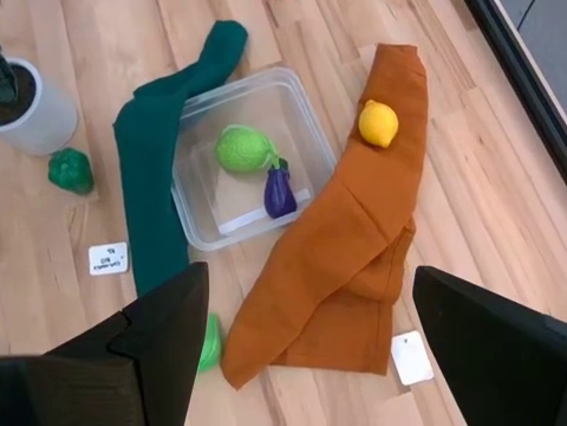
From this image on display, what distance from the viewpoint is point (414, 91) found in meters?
0.46

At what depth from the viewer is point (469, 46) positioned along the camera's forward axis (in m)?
0.50

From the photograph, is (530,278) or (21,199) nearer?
(530,278)

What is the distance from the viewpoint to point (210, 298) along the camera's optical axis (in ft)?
1.43

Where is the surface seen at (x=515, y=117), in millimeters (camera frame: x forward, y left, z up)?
(472, -282, 115)

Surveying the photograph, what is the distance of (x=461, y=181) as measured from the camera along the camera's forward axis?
17.90 inches

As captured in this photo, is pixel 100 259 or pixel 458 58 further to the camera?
pixel 458 58

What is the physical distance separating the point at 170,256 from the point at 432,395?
12.26 inches

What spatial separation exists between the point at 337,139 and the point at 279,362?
26.9cm

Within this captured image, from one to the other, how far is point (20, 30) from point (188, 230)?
1.431 ft

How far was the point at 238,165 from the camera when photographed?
0.43m

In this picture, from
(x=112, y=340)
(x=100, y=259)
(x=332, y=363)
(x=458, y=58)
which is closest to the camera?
(x=112, y=340)

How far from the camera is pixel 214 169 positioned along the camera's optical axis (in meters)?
0.47

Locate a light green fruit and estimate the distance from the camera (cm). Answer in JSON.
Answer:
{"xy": [243, 150], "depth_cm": 42.7}

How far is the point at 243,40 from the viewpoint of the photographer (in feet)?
1.65

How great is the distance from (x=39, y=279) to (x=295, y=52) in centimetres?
43.1

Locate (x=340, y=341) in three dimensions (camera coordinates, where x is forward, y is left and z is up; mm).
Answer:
(408, -61, -137)

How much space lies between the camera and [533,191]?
0.45 m
